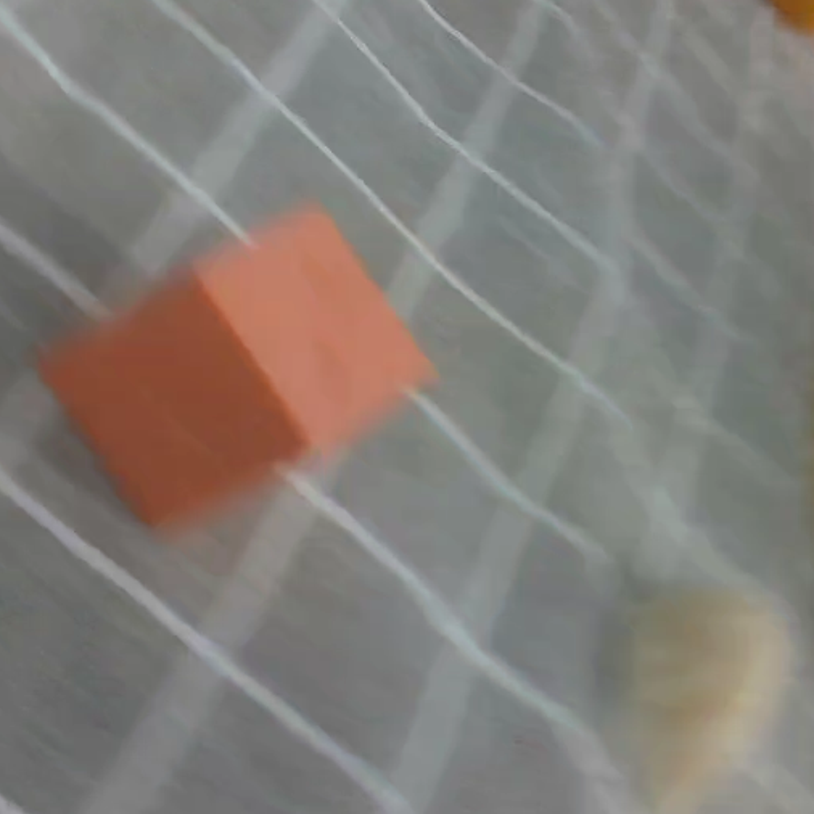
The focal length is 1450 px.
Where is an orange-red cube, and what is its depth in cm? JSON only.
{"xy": [238, 369], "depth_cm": 20.0}
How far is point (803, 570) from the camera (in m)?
0.42
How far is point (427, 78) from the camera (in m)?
0.35
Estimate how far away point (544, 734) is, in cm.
30.5
